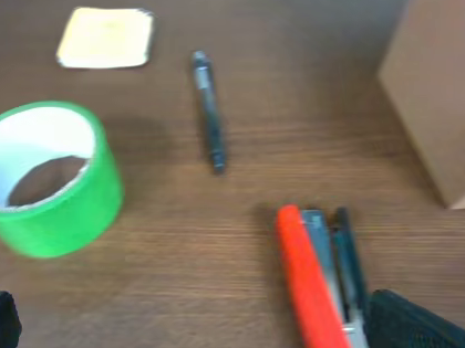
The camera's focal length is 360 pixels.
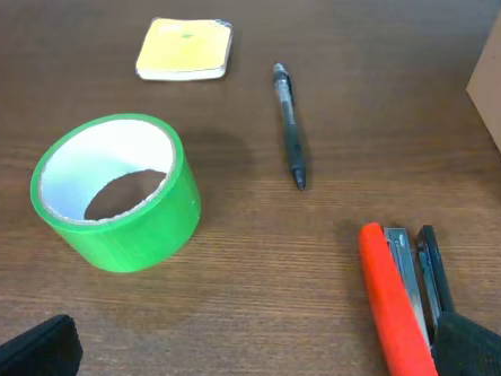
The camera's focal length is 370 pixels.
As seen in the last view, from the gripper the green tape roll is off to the left.
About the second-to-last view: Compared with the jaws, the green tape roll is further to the left in the image.
